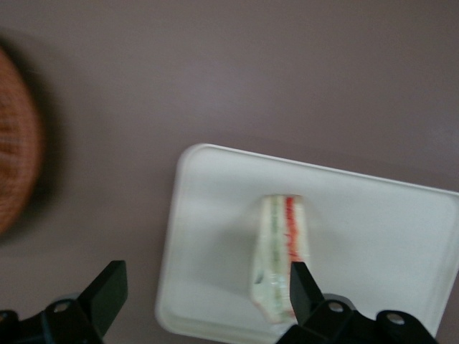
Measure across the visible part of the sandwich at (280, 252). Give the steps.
Actual span ≈ 14.1 cm
Opposite edges: (271, 321), (289, 195)
Span in the image = √((289 - 271)² + (321 - 195)²) = 127 px
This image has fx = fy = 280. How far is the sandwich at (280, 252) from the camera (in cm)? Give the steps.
Distance from the camera = focal length × actual span / span in the image = 280 × 14.1 / 127 = 31.1 cm
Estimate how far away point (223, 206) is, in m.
0.362
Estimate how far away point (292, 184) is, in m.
0.355
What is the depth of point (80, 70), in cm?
34.1
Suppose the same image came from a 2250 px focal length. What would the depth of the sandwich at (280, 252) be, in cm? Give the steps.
Distance from the camera = focal length × actual span / span in the image = 2250 × 14.1 / 127 = 249.8 cm
